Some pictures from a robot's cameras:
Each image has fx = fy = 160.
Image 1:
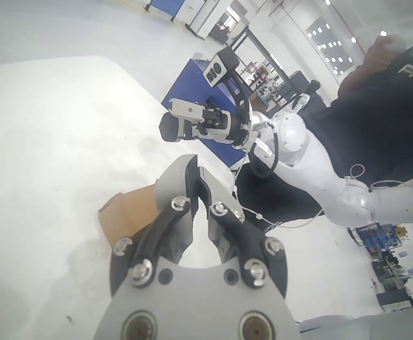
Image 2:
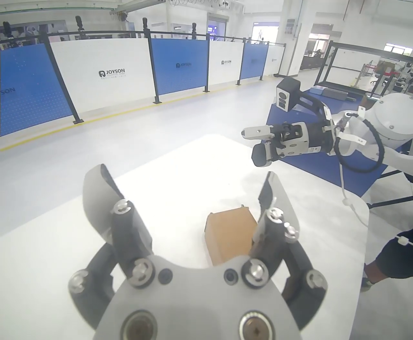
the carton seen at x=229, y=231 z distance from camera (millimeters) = 255
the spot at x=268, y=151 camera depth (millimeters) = 354
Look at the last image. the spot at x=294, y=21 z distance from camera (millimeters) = 4167
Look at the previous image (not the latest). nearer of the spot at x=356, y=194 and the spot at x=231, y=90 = spot at x=231, y=90
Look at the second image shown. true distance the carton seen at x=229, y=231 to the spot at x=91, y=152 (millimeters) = 2070
